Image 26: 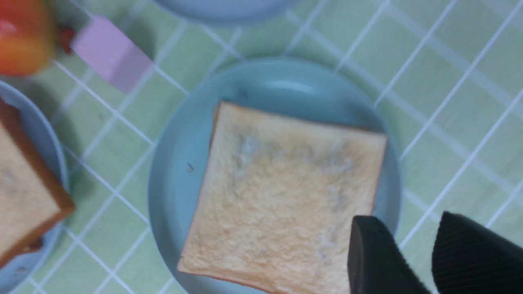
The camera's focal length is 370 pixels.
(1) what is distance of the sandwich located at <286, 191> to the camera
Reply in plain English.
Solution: Somewhere near 26.5 cm.
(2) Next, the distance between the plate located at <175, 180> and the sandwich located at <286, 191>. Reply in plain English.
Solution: About 10.0 cm.
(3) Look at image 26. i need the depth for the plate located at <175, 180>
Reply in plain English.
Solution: 30.8 cm, roughly.
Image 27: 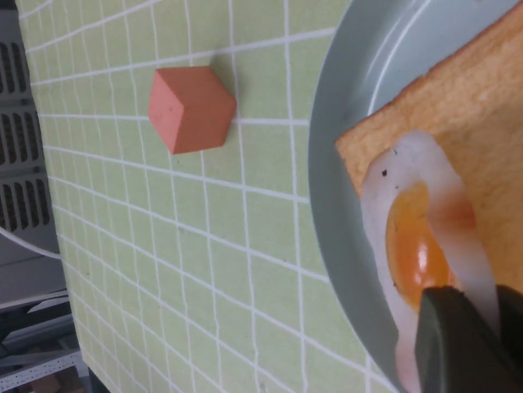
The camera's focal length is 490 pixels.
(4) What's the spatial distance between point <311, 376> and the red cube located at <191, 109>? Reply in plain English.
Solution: About 16.4 cm.
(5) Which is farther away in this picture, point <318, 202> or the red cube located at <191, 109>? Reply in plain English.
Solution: The red cube located at <191, 109> is further.
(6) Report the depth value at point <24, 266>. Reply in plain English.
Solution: Looks like 81.3 cm.
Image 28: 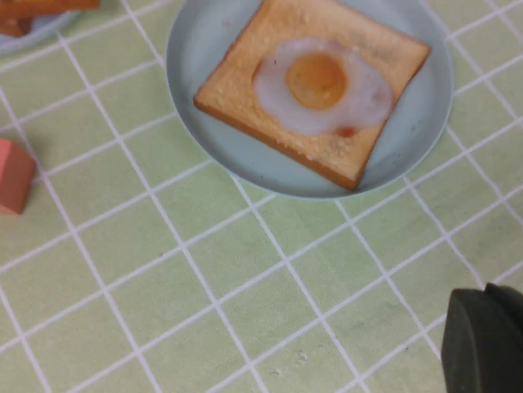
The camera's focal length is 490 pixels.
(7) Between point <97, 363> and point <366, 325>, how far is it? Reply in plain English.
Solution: 15.1 cm or so.
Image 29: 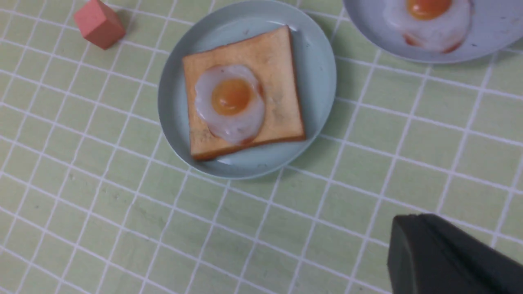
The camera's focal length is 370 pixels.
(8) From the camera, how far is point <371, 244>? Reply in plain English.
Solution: It's roughly 33.2 cm from the lens.
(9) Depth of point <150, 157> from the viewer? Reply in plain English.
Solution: Approximately 40.5 cm.
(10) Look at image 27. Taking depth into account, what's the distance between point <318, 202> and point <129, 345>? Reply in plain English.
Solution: 39.0 cm or so.
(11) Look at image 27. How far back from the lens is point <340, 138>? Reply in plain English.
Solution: Estimated at 20.2 cm.
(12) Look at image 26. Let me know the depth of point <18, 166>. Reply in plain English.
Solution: 26.7 cm, roughly.
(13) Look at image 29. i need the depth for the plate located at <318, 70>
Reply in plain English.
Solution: Its depth is about 36.6 cm.
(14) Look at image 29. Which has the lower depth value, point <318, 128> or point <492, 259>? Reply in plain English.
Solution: Point <492, 259> sits closer.
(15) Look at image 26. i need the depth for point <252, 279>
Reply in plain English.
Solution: About 26.9 cm.
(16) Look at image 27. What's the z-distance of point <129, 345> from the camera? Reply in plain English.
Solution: 53.3 cm, roughly.
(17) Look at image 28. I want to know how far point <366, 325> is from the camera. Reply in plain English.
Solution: That's 28.8 cm.
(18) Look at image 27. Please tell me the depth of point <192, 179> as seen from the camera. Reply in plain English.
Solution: It's about 34.9 cm away.
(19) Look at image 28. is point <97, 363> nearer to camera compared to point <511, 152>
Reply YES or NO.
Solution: YES.
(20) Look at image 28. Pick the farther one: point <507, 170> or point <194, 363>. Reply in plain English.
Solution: Point <507, 170> is the farther one.
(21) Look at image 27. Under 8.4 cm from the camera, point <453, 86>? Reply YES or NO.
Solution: NO.
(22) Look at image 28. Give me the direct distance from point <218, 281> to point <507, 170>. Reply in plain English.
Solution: Straight line: 21.1 cm.
